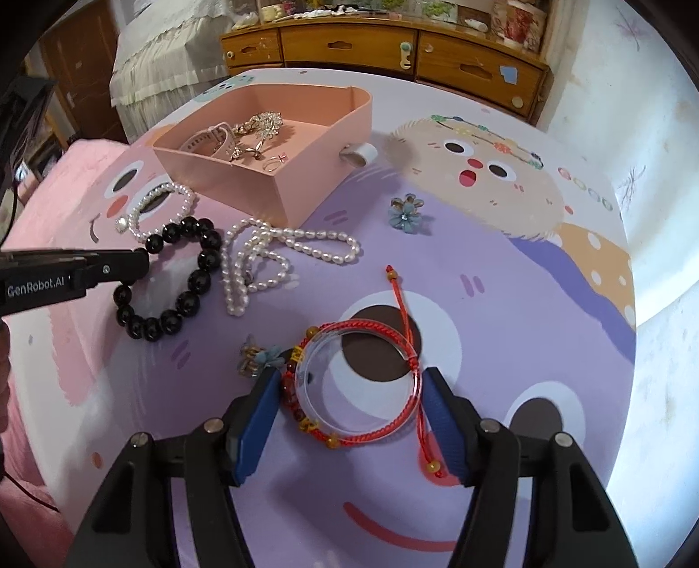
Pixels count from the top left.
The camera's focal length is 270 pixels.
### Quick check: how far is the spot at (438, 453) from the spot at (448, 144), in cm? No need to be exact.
roughly 24 cm

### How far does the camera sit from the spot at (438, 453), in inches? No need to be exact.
roughly 4 in

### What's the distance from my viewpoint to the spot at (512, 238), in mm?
roughly 163 mm

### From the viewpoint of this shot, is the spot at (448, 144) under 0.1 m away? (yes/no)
no

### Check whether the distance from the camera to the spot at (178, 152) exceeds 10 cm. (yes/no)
yes

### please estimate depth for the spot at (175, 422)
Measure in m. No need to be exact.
roughly 0.11 m

